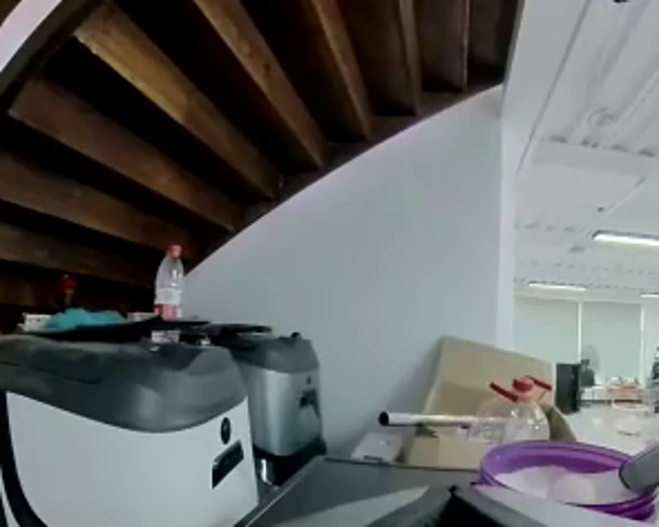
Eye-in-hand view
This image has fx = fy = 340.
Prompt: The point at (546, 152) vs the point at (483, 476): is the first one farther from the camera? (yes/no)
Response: yes

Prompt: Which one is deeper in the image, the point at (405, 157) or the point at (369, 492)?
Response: the point at (405, 157)

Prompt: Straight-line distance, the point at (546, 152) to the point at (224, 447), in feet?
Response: 8.2 ft

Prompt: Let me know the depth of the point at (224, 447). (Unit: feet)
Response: 2.0 ft

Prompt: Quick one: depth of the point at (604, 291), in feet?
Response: 12.4 ft

